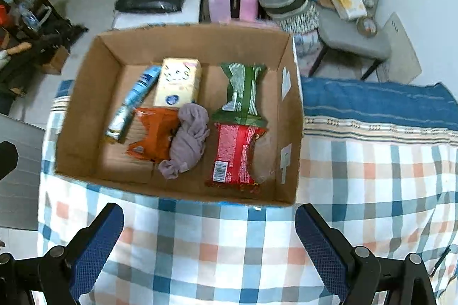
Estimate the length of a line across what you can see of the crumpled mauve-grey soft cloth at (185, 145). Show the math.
Actual size ≈ 11.2 cm
Edge pixels: (174, 178), (200, 105)
Apparent size = √((200 - 174)² + (178 - 105)²) = 77 px
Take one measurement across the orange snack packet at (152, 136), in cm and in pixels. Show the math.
Actual size ≈ 8.6 cm
Edge pixels: (147, 160), (160, 107)
Apparent size = √((160 - 147)² + (160 - 107)²) = 55 px
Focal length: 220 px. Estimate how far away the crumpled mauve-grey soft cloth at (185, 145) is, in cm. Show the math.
Distance from the camera = focal length · actual size / apparent size = 220 · 11.2 / 77 = 32.0 cm
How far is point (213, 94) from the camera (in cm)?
37.2
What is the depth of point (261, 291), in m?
0.280
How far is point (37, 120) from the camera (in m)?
1.250
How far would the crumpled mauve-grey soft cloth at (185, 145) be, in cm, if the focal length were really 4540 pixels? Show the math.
Distance from the camera = focal length · actual size / apparent size = 4540 · 11.2 / 77 = 660.4 cm
